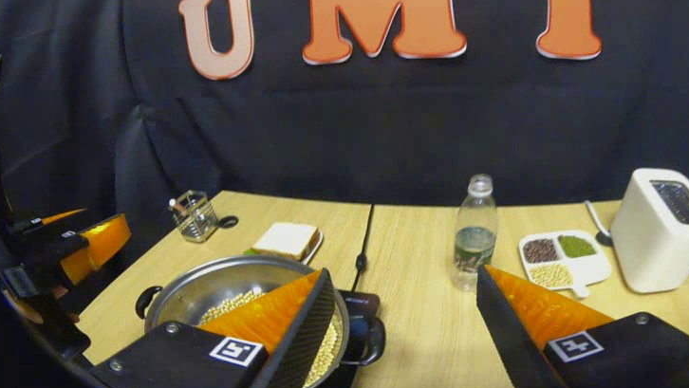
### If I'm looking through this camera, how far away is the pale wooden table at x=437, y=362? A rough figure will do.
29 cm

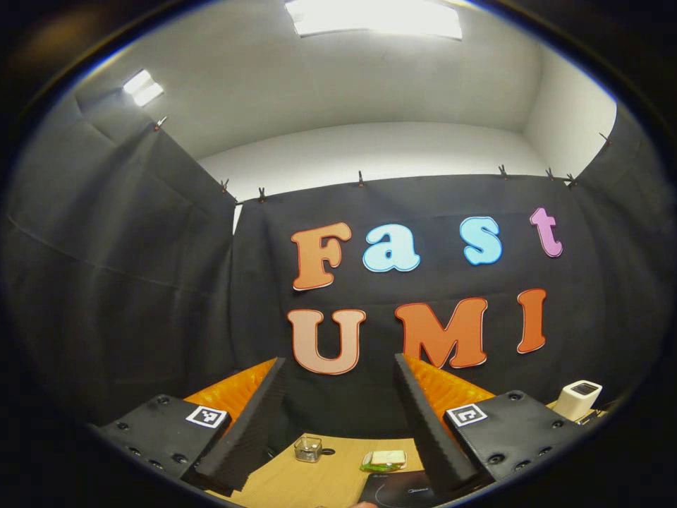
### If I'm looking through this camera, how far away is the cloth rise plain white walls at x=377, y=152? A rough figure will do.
187 cm

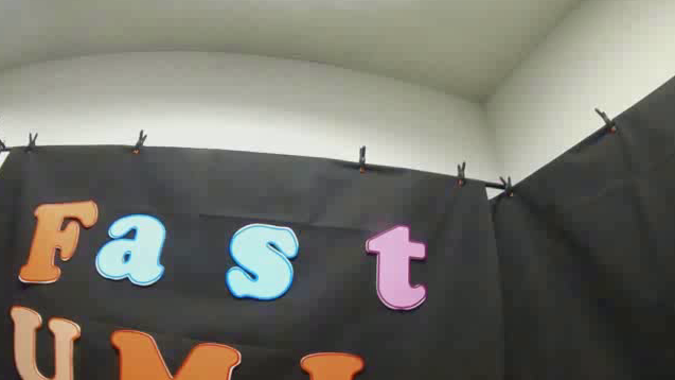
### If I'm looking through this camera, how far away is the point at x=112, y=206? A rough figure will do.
87 cm

